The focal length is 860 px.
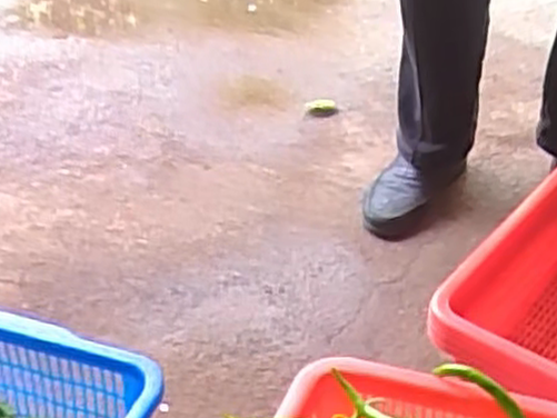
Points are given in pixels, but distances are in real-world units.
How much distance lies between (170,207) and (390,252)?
36.0 centimetres

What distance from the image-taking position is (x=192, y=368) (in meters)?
1.114

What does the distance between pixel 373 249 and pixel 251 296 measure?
0.207m

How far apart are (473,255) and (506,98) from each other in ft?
2.478

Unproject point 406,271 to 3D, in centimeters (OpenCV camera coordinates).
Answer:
(18.7, 9.2, 124.6)

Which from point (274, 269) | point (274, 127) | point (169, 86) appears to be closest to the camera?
point (274, 269)

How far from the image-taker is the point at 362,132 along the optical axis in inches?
61.25

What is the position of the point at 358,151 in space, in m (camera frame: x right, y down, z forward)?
(0.145, -0.104, 1.554)

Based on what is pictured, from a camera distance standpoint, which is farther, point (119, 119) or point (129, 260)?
point (119, 119)

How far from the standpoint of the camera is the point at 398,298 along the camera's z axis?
122.5 cm

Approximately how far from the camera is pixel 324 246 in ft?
4.314

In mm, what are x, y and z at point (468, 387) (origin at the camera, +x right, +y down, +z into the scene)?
(160, 151, 709)

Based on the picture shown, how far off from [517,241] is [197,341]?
443 millimetres

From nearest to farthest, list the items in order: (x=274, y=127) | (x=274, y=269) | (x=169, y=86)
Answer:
(x=274, y=269)
(x=274, y=127)
(x=169, y=86)

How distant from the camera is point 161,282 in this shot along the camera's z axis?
1.250 metres

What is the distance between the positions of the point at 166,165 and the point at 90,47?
0.491 m

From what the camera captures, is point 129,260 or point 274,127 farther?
point 274,127

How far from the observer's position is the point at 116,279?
1.262 m

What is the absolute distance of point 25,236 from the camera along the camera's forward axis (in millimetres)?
1352

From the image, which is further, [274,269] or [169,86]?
[169,86]

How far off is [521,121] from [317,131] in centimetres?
39.8

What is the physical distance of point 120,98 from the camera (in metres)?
1.678

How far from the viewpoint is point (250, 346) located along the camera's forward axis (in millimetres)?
1160
